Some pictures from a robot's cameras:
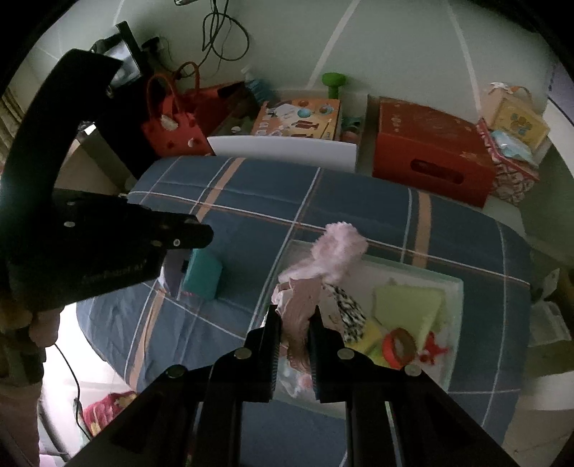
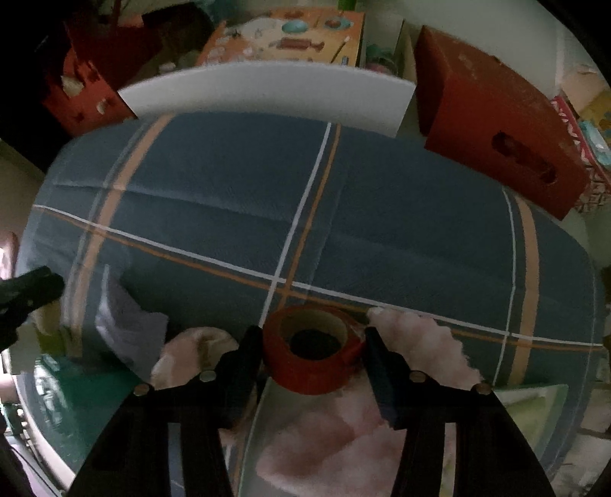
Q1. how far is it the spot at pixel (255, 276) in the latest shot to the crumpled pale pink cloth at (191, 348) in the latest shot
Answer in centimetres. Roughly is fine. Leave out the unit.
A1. 7

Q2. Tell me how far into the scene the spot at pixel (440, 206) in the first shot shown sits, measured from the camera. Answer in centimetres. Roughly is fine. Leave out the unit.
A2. 36

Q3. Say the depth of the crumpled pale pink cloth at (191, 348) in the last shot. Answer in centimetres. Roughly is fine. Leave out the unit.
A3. 12

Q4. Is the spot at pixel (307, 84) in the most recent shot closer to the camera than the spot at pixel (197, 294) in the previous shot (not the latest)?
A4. Yes

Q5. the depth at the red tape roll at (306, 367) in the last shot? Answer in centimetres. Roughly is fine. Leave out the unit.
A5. 9

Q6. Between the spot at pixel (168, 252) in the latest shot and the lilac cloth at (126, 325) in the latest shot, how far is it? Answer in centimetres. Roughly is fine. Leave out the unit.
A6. 7

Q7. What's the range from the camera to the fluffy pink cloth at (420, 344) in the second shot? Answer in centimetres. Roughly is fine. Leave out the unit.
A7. 10

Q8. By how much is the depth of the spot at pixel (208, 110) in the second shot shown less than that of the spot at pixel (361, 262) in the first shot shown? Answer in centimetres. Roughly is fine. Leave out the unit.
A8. 10

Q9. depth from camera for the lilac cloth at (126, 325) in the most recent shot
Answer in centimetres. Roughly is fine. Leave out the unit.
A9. 13

